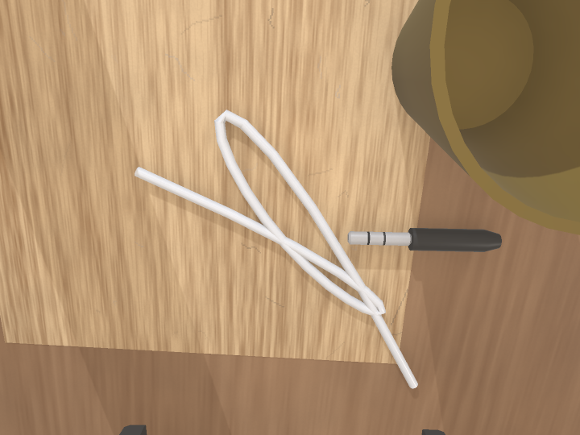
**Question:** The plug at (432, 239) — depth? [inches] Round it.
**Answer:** 8 in

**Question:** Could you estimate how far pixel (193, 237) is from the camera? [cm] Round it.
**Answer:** 21 cm

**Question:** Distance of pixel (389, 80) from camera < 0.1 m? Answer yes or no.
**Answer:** no

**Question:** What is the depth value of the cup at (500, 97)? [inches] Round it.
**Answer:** 7 in

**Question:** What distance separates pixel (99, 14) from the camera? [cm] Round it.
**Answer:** 18 cm

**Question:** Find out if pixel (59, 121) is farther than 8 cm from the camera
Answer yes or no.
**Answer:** yes

